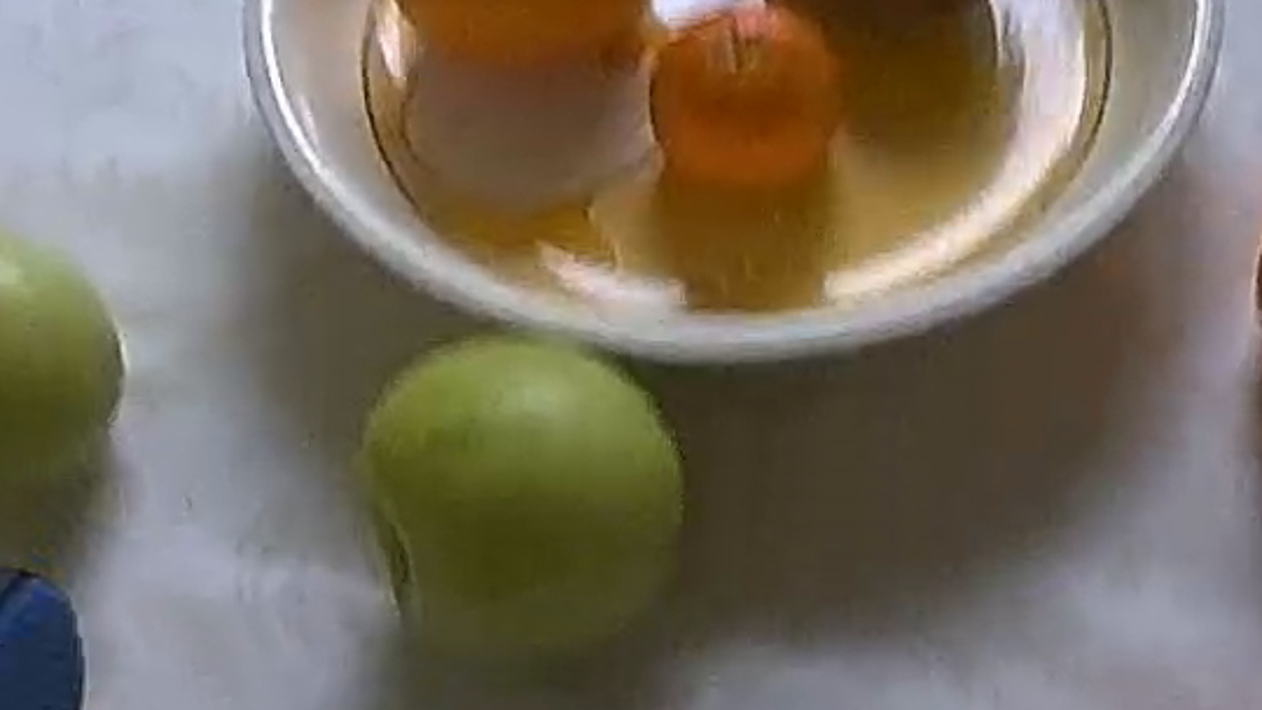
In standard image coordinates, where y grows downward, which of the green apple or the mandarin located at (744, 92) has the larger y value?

the green apple

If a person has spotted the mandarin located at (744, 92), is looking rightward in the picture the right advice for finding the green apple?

no

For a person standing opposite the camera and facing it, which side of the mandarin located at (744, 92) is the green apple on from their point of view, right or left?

right

